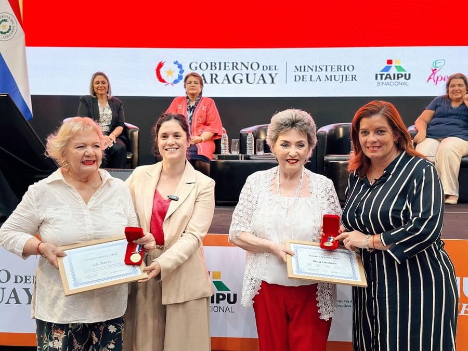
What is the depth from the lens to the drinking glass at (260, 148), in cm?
548.0
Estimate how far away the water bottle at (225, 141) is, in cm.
585.2
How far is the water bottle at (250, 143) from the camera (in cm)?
590.6
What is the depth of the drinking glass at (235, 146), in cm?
548.4
